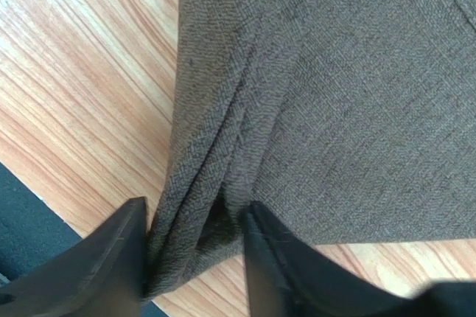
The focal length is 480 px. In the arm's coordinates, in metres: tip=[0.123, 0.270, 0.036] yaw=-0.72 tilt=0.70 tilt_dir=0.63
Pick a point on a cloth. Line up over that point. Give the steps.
Cloth: at (424, 91)
Going straight down, the gripper lands at: (192, 212)
Offset right in the picture ≈ 0.089 m
Offset up in the picture ≈ 0.035 m
Picture right, in the arm's axes = (cos(yaw), sin(yaw)) = (cos(-0.72), sin(-0.72)) = (0.752, -0.659)
Picture up, in the arm's axes = (-sin(yaw), cos(yaw)) = (0.659, 0.752)
Move = offset right · picture right + offset up · picture up = 0.089 · (0.752, -0.659) + 0.035 · (0.659, 0.752) = (0.090, -0.032) m
New position = tip + move = (0.123, 0.270) + (0.090, -0.032) = (0.213, 0.238) m
Length of the move = √(0.090² + (-0.032)²) = 0.096 m
Lined up before the move (within 0.02 m)? 0.096 ≥ 0.02, so no
